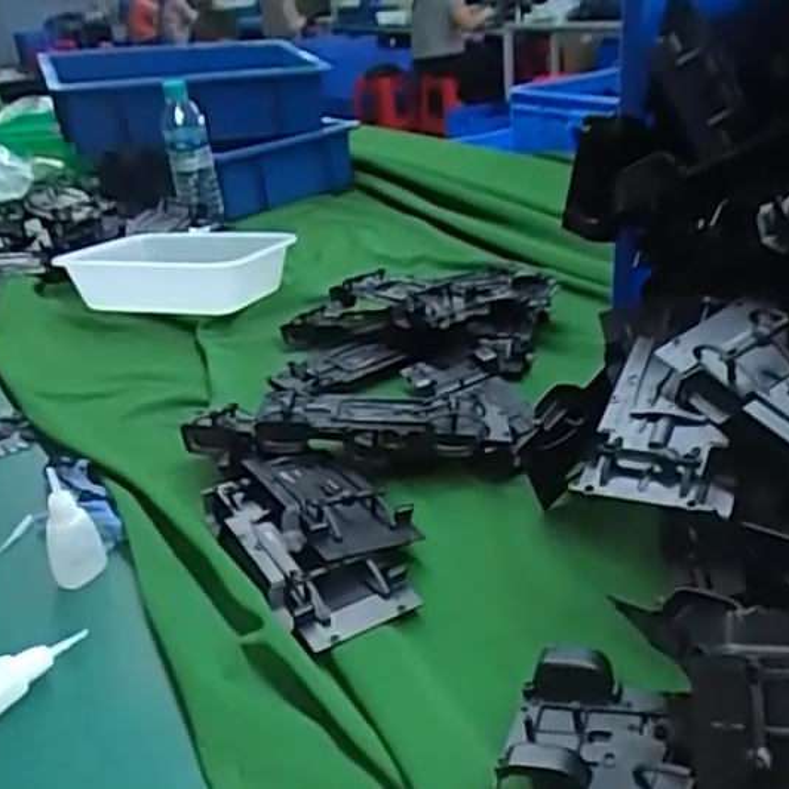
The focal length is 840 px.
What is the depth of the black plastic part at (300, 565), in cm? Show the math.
Edges: (253, 456), (384, 623)
Real span: about 14.3 cm
Span in pixels = sqrt((384 - 253)^2 + (623 - 456)^2) = 212 px
Depth = focal length * real span / span in pixels = 840 * 14.3 / 212 = 56.7 cm
